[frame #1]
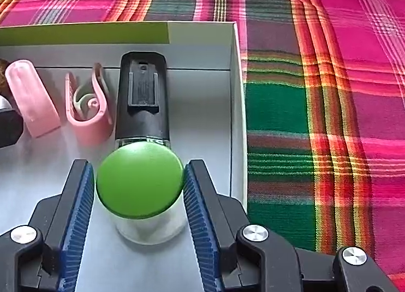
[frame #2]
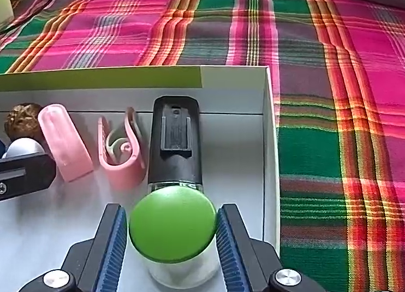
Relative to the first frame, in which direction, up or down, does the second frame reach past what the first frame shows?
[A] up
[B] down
A
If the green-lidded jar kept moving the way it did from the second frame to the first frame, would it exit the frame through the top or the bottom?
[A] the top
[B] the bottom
A
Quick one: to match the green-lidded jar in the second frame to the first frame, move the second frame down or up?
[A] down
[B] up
B
